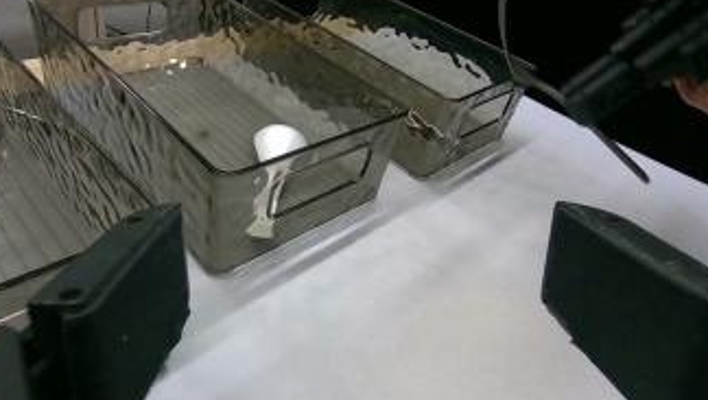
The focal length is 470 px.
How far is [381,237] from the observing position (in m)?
0.331

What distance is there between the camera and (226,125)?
389mm

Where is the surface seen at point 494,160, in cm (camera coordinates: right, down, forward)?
(13.2, -3.7, 45.1)

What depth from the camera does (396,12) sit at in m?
0.525

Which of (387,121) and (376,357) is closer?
(376,357)

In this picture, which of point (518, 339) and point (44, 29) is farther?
point (44, 29)

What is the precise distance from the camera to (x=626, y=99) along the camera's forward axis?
0.296 meters

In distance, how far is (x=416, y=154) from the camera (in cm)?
38.8

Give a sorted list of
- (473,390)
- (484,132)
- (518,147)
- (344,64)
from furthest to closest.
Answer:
(518,147) > (484,132) > (344,64) > (473,390)

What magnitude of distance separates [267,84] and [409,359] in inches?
10.40

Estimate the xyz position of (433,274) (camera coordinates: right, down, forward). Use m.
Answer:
(0.052, 0.048, 0.314)

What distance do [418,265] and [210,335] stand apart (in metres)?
0.142

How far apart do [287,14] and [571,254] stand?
39.6 cm

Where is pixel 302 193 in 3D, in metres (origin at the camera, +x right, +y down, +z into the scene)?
(-0.038, -0.005, 0.344)

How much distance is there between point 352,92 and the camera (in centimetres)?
34.6

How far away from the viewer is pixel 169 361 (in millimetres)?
223

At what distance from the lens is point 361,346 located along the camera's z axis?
0.844 ft

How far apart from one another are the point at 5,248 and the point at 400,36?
1.406ft

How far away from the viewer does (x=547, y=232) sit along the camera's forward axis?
0.382 metres

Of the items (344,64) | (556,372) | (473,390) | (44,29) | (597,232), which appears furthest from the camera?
(344,64)

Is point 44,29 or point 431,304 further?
point 44,29

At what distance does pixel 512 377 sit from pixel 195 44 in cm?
39.9

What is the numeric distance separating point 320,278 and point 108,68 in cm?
17.9
